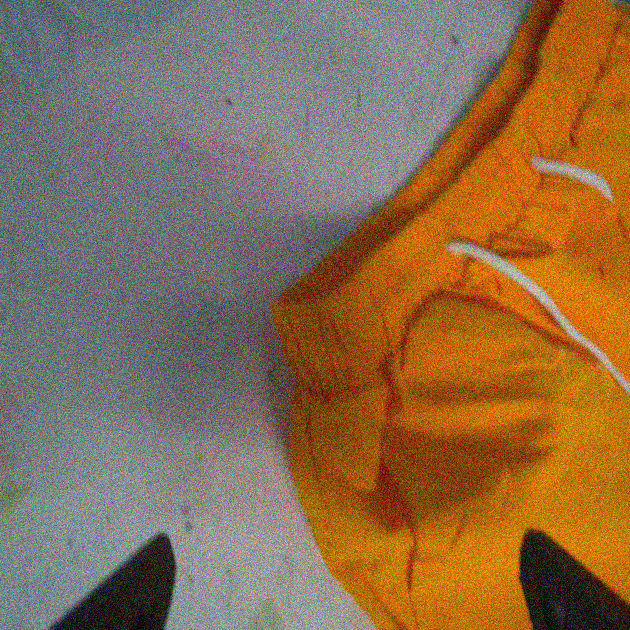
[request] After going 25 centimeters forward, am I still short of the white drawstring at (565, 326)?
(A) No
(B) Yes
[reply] (A)
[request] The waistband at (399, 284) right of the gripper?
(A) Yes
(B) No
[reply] (A)
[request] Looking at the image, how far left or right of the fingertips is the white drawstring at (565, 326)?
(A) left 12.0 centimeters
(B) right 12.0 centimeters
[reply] (B)
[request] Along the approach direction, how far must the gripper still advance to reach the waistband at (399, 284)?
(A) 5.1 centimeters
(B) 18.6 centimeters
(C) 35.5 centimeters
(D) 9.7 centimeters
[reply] (D)
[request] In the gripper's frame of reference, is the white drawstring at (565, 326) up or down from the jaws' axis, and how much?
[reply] up 0.9 centimeters
